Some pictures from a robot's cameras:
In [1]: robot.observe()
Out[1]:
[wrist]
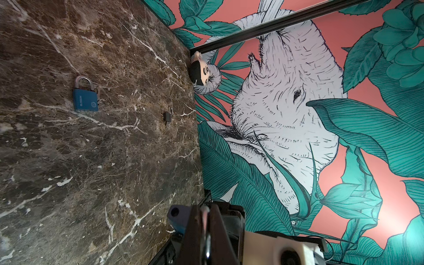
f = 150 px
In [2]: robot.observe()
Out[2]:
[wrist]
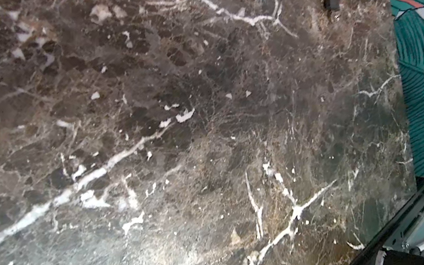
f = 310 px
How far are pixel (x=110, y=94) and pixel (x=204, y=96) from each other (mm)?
89 millimeters.
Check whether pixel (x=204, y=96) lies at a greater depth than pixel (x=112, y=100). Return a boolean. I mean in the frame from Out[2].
True
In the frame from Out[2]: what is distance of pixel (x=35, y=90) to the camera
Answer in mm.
208 millimeters.
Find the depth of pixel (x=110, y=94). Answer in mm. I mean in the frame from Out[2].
239 millimeters.
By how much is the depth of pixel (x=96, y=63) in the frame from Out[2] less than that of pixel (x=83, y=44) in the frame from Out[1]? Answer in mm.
61 millimeters.
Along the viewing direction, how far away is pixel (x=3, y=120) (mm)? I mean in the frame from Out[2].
197 millimeters.
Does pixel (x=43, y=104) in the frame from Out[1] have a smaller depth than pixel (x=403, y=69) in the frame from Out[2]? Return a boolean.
True
